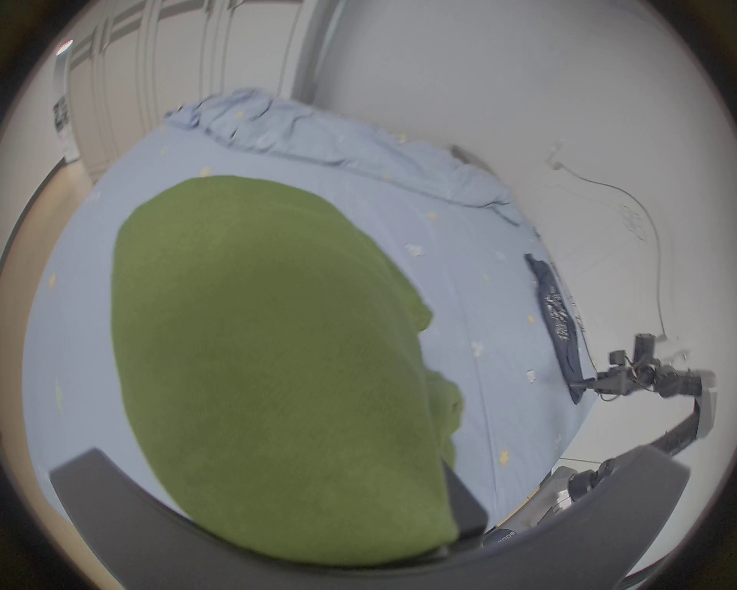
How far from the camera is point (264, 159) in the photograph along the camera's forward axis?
41.9 cm

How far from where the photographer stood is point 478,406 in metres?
0.32

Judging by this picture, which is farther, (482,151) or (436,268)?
(482,151)

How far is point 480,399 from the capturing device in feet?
1.08

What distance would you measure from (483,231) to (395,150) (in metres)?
0.43

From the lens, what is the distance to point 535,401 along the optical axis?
38.5 cm

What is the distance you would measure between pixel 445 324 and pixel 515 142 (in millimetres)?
1735

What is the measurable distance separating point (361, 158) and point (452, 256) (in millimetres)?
399

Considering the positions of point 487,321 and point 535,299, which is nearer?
point 487,321

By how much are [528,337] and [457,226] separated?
16.16 inches

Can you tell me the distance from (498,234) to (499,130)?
1.33m

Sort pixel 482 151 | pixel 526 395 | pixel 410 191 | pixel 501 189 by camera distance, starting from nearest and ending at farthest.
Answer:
pixel 526 395 → pixel 410 191 → pixel 501 189 → pixel 482 151

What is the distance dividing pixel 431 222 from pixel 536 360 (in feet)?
1.68

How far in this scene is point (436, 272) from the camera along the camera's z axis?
44.1cm

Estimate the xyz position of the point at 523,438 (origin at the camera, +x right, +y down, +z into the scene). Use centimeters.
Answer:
(36.6, 33.7, 32.4)

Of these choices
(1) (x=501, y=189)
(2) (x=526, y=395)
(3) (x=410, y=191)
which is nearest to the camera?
(2) (x=526, y=395)

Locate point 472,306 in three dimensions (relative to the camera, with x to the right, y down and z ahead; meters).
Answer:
(0.249, 0.027, 0.439)

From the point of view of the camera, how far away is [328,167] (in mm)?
491

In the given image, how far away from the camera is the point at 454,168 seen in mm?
723

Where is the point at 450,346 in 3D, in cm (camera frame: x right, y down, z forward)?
(16.0, 10.0, 36.1)

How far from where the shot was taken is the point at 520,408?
1.177ft

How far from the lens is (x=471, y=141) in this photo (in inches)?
50.56
